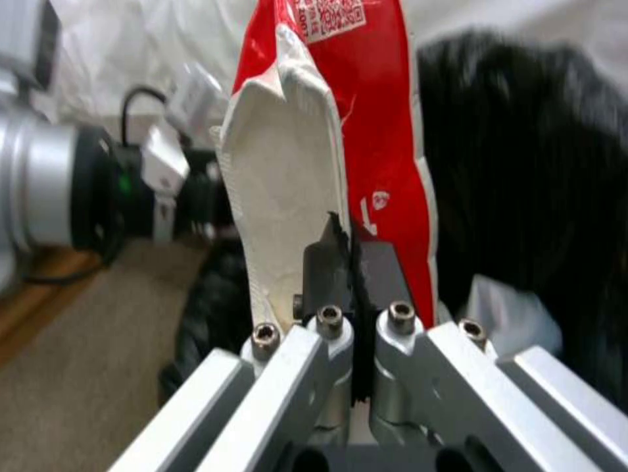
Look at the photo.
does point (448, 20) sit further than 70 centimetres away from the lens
No
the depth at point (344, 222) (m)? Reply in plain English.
Point (344, 222) has a depth from the camera of 0.127 metres.
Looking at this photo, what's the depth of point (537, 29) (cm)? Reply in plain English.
The distance from the camera to point (537, 29) is 26.4 centimetres.
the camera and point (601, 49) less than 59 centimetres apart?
Yes
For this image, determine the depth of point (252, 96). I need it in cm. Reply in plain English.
Point (252, 96) lies at roughly 13.5 centimetres from the camera.
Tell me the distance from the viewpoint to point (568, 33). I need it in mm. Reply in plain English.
Point (568, 33) has a depth from the camera of 256 millimetres.
